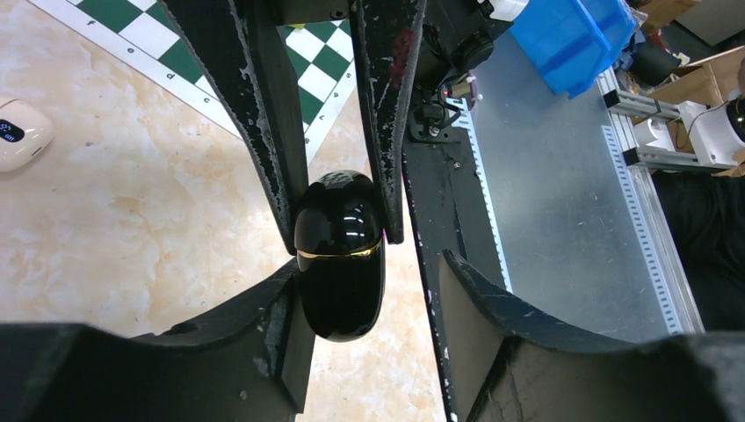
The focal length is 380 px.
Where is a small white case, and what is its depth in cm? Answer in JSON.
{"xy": [19, 134], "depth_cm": 26.7}
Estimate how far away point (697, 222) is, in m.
0.828
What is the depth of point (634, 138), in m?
0.768
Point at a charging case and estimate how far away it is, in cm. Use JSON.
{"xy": [339, 280], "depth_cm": 9.6}
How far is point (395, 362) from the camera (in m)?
0.380
